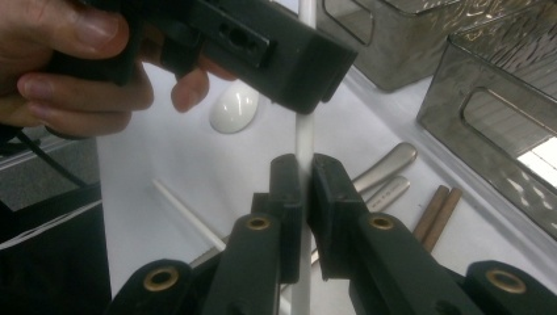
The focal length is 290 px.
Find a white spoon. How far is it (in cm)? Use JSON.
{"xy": [234, 106], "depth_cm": 26.2}
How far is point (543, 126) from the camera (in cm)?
15.6
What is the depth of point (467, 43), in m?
0.20
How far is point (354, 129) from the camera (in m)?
0.25
